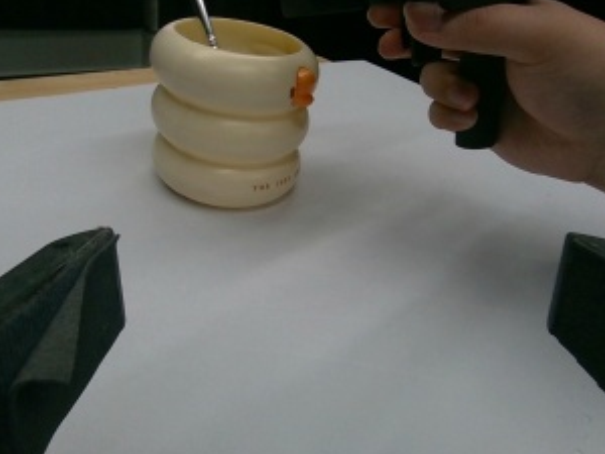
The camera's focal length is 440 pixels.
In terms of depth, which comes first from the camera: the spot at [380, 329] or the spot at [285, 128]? The spot at [380, 329]
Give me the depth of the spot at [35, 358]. 63 mm
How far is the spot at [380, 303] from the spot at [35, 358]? 202 mm
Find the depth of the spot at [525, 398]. 212 mm
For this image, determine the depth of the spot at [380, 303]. 246 mm
